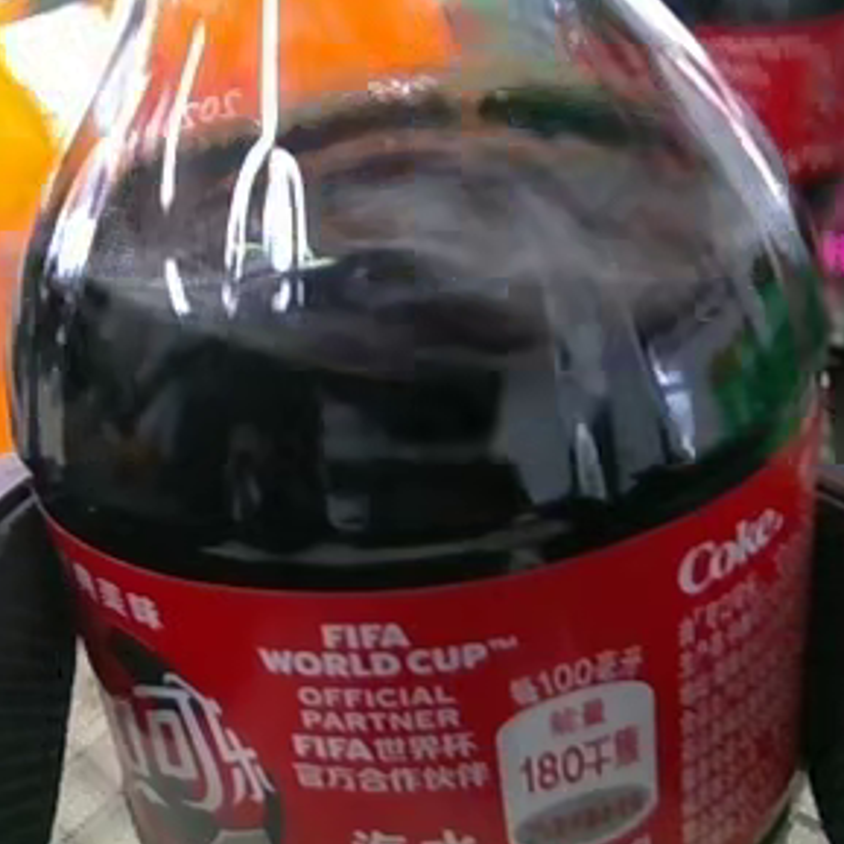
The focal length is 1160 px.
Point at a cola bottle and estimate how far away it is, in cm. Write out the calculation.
Pixel: (448, 781)
Edges: (16, 417), (819, 417)
Size in the image = 819 - 16 = 803 px
Actual size ≈ 5.2 cm
Depth = focal length · actual size / size in the image = 1160 · 5.2 / 803 = 7.5 cm
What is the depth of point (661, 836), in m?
0.07
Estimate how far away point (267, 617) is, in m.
0.07
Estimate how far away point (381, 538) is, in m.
0.06
